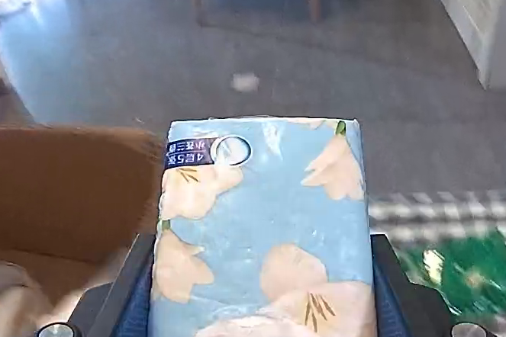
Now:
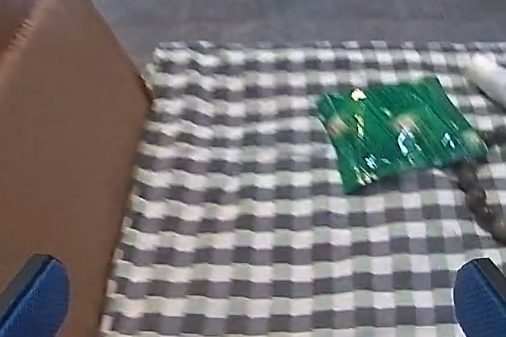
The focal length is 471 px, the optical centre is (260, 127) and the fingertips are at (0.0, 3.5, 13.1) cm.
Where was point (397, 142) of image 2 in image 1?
[468, 295]
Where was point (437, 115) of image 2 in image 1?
[500, 267]
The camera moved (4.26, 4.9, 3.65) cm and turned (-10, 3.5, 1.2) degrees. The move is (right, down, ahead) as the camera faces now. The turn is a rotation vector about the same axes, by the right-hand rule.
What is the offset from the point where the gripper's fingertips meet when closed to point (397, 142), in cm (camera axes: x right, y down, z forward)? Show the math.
Same point in image 1: (468, 295)
Lens distortion: too large to triangulate
Estimated depth ≈ 25.8 cm
Right of the camera ≈ 7.7 cm
Down from the camera ≈ 0.9 cm
Offset = (right, down, depth) − fingertips = (7.7, 0.9, 25.8) − (0.0, 3.5, 13.1) = (7.7, -2.6, 12.7) cm
Between the fingers? no
